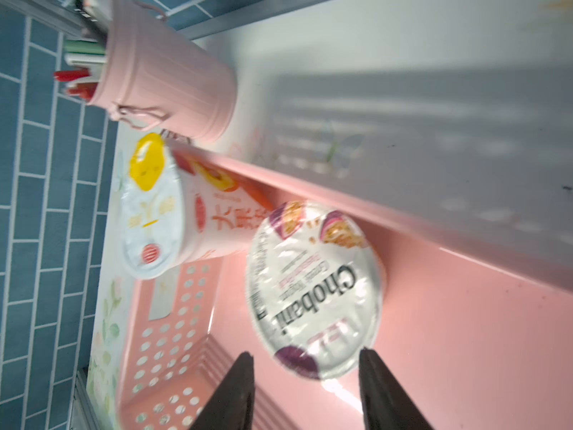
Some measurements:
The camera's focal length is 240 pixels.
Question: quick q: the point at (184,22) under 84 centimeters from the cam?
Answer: yes

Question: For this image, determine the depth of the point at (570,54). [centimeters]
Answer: 11.6 centimeters

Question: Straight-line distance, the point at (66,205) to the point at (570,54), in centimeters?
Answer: 76.1 centimeters

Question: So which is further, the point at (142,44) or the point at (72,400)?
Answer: the point at (72,400)

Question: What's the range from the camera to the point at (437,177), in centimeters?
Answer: 15.0 centimeters

